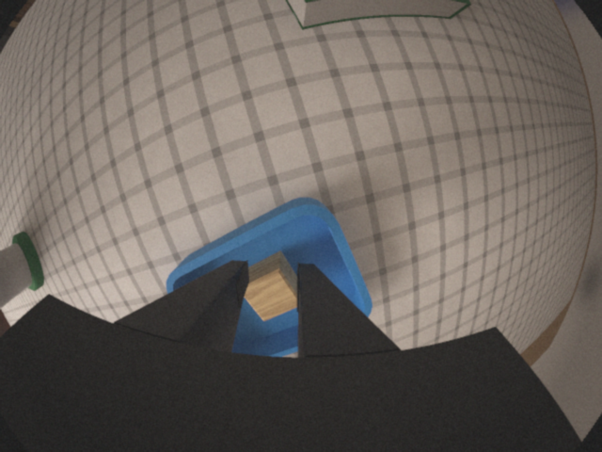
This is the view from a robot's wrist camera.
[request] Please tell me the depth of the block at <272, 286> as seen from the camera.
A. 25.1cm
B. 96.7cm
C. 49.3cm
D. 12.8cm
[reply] D
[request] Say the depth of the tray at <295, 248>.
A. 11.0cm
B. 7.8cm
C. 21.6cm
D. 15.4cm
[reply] D
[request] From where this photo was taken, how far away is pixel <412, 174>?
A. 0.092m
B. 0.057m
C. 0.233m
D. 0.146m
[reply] D
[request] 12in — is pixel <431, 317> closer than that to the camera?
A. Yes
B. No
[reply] A
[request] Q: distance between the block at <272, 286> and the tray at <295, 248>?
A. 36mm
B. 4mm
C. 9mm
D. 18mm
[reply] A
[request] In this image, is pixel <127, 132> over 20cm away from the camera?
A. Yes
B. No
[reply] B
